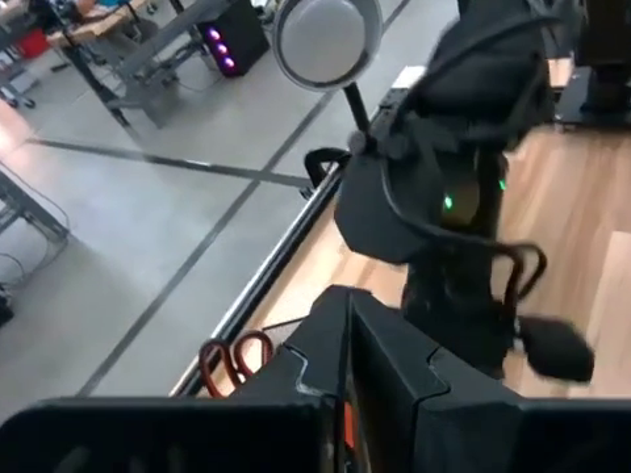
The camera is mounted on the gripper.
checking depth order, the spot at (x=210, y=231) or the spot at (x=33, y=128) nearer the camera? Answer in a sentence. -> In the comparison between the spot at (x=210, y=231) and the spot at (x=33, y=128), the closer to the camera is the spot at (x=210, y=231).
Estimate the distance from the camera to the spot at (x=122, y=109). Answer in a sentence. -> Judging by eye, the spot at (x=122, y=109) is 3.86 m from the camera.
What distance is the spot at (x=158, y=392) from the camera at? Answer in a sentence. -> The depth of the spot at (x=158, y=392) is 1.69 m.
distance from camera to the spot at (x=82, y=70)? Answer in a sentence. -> The spot at (x=82, y=70) sits 3.38 m from the camera.
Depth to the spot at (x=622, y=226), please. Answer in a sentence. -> The camera is separated from the spot at (x=622, y=226) by 0.51 m.
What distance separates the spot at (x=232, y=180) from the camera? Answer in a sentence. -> The range from the camera to the spot at (x=232, y=180) is 2.55 m.
